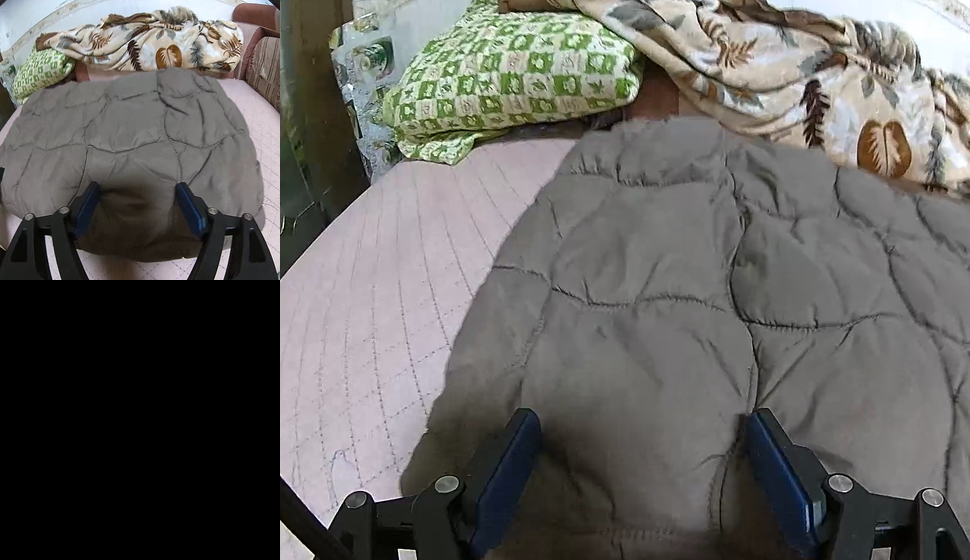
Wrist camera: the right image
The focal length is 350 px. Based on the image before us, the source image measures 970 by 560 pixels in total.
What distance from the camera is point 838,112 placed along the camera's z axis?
469mm

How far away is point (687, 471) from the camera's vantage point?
94 millimetres

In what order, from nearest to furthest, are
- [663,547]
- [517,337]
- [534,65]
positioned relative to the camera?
[663,547]
[517,337]
[534,65]

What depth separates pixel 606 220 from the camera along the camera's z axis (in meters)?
0.189

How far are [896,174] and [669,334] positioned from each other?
0.616m

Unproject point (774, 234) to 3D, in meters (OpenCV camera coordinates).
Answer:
(0.076, -0.025, 0.165)

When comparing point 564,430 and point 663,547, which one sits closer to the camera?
point 663,547

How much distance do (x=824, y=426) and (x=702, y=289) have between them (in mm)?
76

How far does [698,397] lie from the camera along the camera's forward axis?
110 millimetres

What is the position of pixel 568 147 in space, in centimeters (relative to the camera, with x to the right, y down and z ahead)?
(-9.6, -22.3, 54.7)

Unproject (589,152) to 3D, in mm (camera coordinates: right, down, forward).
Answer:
(-28, -96, 248)

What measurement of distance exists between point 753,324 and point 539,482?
0.099 meters

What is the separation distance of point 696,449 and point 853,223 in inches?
6.72

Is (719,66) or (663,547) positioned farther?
(719,66)

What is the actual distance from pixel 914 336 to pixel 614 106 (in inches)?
20.56

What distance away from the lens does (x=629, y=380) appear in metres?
0.118

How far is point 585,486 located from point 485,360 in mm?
65

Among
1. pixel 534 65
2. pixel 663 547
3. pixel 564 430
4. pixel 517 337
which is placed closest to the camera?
pixel 663 547

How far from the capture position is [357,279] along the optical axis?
1.050ft

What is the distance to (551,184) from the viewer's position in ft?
0.765

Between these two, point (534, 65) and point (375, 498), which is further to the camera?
point (534, 65)

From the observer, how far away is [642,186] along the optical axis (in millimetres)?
210

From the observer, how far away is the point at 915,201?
223mm
